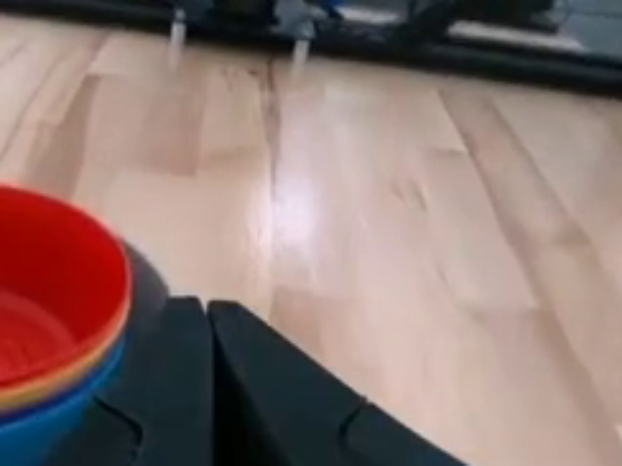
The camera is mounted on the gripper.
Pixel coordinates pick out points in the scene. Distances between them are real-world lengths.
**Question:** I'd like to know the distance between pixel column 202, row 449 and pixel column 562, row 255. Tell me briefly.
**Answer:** They're about 46.5cm apart.

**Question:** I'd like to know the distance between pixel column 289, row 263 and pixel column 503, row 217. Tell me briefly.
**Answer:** They're about 16.3cm apart.

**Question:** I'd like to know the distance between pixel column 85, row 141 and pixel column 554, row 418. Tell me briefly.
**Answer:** They're about 30.7cm apart.

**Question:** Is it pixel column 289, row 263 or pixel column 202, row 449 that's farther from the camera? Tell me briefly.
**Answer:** Pixel column 289, row 263 is further.

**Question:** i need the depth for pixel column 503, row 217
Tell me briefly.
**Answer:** Estimated at 53.7cm.

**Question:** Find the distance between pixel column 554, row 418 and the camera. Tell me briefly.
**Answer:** About 37.7cm from the camera.

